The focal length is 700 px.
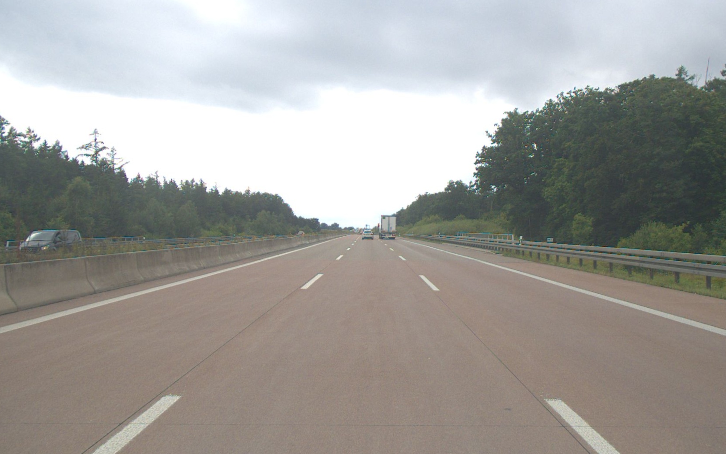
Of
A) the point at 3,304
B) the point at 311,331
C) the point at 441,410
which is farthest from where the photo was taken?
the point at 3,304

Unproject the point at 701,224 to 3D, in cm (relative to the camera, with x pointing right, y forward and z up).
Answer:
(3640, 7412, 28)

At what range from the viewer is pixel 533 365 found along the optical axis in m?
8.10

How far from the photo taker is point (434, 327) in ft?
36.7

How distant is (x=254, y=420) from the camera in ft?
18.8

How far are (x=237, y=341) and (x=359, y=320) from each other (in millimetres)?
2904

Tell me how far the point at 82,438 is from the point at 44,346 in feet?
15.0

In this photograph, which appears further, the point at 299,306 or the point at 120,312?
the point at 299,306

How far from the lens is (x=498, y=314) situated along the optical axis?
1300 cm

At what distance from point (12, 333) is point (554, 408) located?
7.87m

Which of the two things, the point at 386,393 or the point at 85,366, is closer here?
the point at 386,393

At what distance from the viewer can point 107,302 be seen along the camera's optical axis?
48.1 feet

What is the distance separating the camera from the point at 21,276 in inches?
527

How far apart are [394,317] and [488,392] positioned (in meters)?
5.89

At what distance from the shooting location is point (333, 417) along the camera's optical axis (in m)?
5.80

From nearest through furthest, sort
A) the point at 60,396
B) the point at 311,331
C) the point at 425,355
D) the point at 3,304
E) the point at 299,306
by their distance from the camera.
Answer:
the point at 60,396 < the point at 425,355 < the point at 311,331 < the point at 3,304 < the point at 299,306

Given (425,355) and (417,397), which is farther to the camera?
(425,355)

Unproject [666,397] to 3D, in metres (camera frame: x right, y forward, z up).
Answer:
(2.85, 6.50, -1.53)

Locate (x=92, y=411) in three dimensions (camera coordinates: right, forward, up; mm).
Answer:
(-2249, 5931, -1462)

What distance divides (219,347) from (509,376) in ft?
12.8

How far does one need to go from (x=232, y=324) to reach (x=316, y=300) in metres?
4.14

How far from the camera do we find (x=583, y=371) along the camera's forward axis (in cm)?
778

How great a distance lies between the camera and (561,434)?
5289mm
